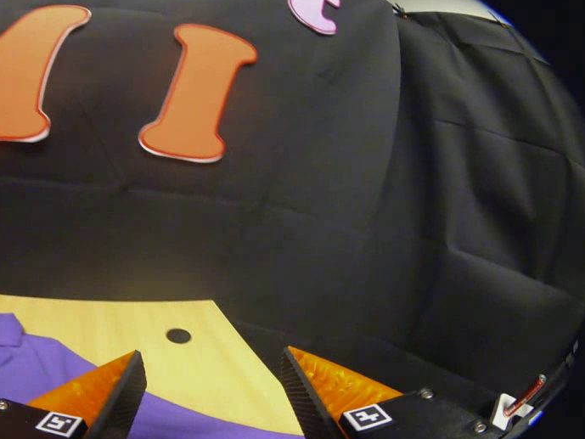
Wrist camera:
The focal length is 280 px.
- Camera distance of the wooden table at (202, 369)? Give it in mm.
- Roughly 395 millimeters from the viewpoint.
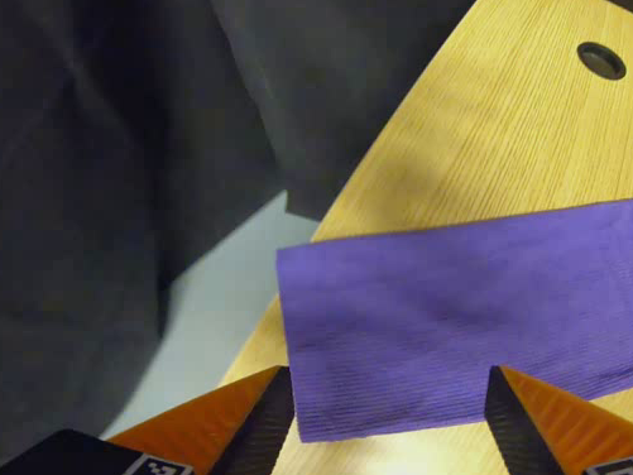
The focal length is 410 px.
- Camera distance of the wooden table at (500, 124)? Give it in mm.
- Roughly 276 millimeters from the viewpoint.
